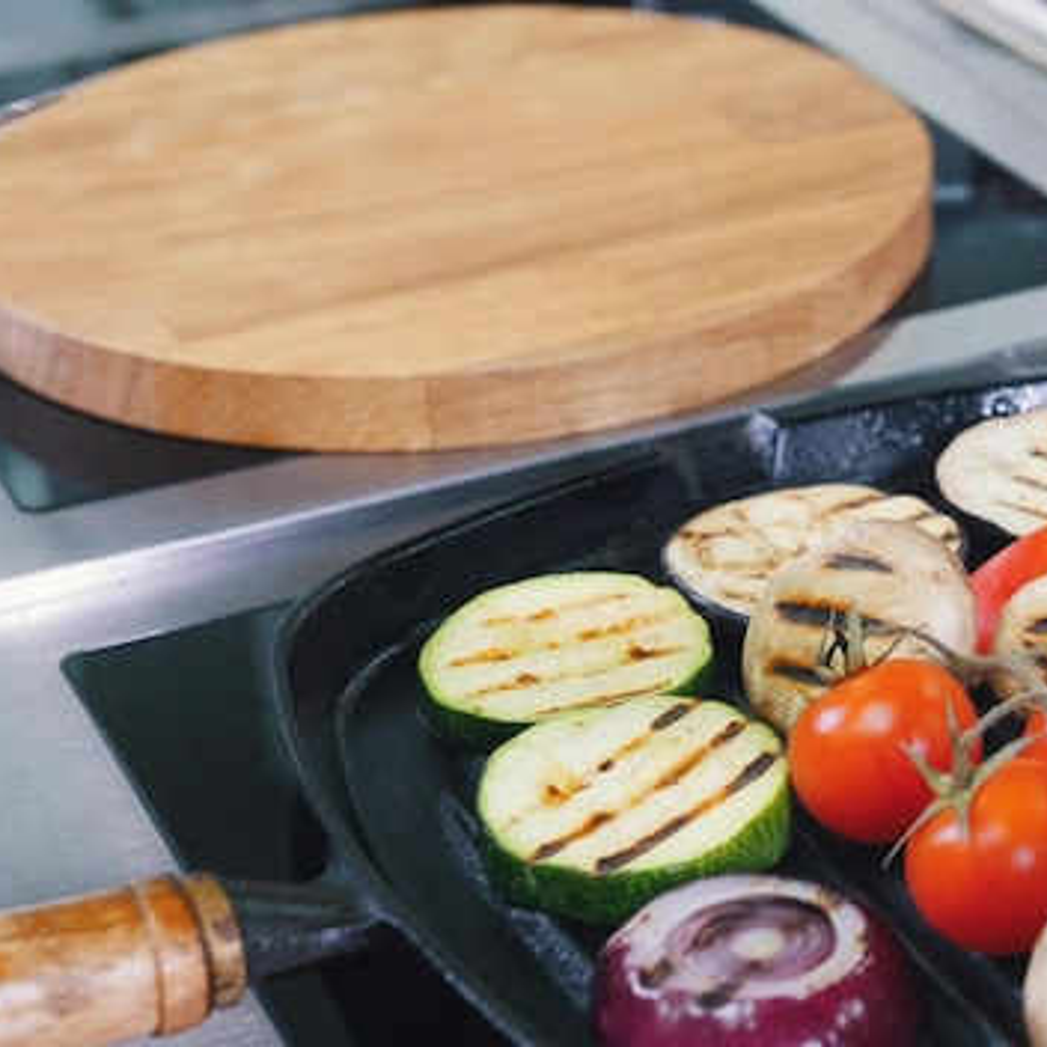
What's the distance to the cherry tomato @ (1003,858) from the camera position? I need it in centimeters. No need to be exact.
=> 72
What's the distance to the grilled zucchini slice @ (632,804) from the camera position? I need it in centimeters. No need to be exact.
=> 77
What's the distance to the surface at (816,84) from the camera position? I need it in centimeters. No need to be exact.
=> 111
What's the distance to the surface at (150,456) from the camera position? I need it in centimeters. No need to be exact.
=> 95
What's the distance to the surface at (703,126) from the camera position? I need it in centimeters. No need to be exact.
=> 108
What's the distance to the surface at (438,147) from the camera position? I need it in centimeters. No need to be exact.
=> 107
